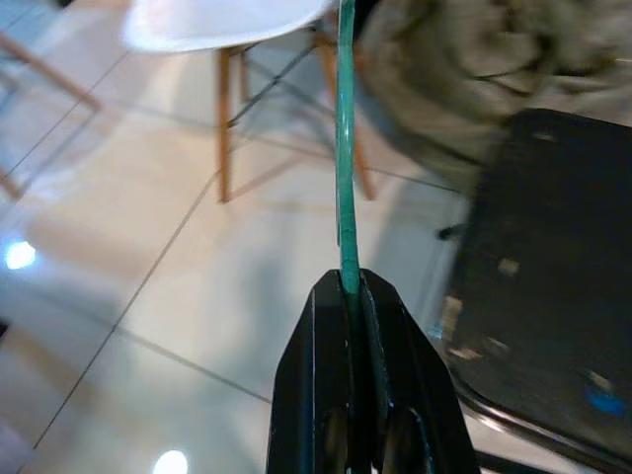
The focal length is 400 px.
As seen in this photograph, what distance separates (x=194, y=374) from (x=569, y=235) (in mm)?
675

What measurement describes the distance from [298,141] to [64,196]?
0.60 m

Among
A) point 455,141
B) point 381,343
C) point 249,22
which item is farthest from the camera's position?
point 455,141

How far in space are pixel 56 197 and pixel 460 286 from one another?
100.2 cm

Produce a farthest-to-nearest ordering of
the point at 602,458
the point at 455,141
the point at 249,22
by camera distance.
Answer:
the point at 455,141 → the point at 249,22 → the point at 602,458

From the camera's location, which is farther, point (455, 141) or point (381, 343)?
point (455, 141)

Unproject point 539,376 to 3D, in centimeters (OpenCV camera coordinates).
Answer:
(19.6, 12.8, 35.2)

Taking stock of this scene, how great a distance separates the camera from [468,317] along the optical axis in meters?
0.38

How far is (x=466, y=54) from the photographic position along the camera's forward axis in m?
0.65

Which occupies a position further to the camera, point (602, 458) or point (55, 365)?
point (55, 365)

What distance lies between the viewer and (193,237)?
35.69 inches

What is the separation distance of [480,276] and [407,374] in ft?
1.20

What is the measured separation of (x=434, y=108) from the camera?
2.633 feet

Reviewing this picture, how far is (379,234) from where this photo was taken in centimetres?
86.4

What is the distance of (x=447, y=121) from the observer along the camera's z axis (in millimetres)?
787

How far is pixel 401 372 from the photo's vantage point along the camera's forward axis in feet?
0.22

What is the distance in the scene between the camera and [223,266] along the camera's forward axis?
863 millimetres

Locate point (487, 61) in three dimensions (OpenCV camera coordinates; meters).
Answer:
(0.276, -0.273, 0.648)

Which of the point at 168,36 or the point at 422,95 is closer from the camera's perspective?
the point at 168,36

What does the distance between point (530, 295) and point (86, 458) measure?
817 mm

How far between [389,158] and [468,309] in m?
0.63

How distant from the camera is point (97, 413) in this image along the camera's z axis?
2.537ft

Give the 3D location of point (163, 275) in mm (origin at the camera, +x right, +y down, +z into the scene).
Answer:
(-331, 96, 870)
